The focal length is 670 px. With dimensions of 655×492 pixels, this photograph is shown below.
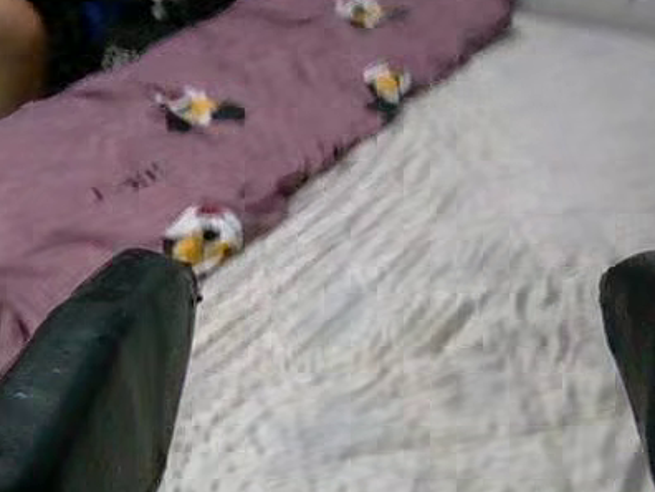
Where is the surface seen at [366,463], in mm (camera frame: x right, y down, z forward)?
(30, 168, 526)

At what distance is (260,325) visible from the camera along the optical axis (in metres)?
0.65

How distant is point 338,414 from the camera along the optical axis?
0.56 metres

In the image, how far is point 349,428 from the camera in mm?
552

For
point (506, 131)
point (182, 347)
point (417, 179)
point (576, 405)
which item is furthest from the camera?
point (506, 131)

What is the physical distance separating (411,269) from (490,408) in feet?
0.63

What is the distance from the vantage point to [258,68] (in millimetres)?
1088

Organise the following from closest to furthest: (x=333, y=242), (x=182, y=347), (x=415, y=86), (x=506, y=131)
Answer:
1. (x=182, y=347)
2. (x=333, y=242)
3. (x=506, y=131)
4. (x=415, y=86)

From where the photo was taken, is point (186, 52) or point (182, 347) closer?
point (182, 347)

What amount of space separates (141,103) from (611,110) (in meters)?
0.71

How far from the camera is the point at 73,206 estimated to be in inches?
30.63

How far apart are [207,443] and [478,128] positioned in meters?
0.62

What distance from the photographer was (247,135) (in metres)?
0.92

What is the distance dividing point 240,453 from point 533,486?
0.23 meters

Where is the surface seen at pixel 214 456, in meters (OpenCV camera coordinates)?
(-0.088, 0.164, 0.534)

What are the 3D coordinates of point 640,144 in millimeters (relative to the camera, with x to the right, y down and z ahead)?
(438, -141, 926)

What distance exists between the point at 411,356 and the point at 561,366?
13.5 centimetres

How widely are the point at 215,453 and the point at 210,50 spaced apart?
31.75 inches

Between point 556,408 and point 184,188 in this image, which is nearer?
point 556,408

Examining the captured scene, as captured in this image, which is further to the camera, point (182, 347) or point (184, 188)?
point (184, 188)

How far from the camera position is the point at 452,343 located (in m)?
0.63

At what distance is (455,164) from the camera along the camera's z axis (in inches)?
34.86

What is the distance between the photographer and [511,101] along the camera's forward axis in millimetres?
1036
